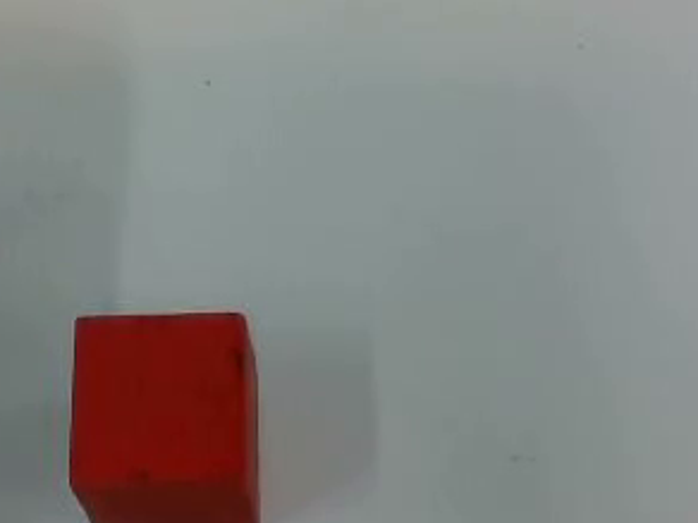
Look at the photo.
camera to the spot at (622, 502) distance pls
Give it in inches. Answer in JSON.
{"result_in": 16.8}
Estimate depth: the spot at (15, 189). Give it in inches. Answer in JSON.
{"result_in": 18.9}
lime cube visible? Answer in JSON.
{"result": false}
